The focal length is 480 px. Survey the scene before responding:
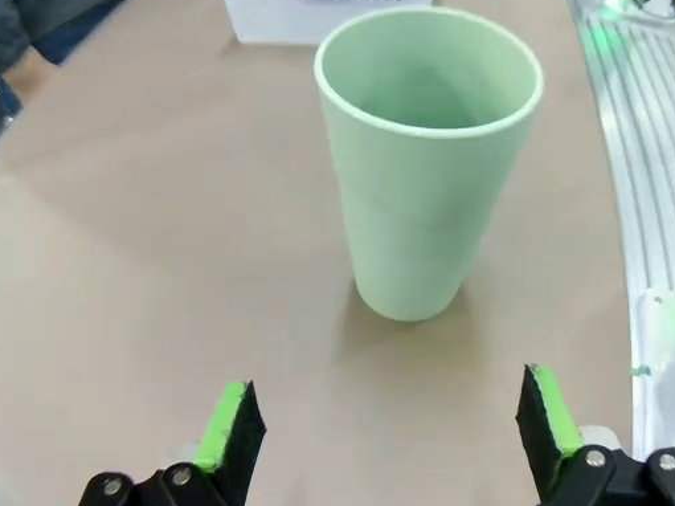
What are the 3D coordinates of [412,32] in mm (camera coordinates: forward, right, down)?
(199, 33, -100)

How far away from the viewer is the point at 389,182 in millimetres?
173

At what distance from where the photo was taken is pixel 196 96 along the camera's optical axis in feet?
1.381

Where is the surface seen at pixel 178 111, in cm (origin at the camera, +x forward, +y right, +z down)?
(41.0, -14.7, -12.9)

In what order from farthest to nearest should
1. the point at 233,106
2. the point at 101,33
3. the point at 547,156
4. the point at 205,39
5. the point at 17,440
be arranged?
the point at 101,33 > the point at 205,39 > the point at 233,106 > the point at 547,156 > the point at 17,440

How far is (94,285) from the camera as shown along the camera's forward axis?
31.1 centimetres

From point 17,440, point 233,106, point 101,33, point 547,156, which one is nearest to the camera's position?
point 17,440

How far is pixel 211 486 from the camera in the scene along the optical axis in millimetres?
92

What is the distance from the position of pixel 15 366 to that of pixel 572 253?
0.396 metres

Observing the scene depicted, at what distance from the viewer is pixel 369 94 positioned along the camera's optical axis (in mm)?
219

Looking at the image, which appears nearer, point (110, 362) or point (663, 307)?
point (110, 362)

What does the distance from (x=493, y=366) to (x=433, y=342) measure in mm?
38

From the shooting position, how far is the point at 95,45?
509mm

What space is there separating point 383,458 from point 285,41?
0.395 m

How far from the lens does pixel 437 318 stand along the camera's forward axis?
0.282 metres

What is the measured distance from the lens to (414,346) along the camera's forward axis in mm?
273

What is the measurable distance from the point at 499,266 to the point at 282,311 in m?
0.142

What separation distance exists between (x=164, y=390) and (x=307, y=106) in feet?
0.843

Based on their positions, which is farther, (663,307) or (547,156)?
(663,307)

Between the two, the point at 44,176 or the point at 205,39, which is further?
the point at 205,39

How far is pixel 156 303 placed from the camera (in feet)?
0.984

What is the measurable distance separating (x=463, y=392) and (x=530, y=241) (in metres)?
0.117

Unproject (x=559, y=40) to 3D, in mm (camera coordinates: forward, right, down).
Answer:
(445, 237, -232)
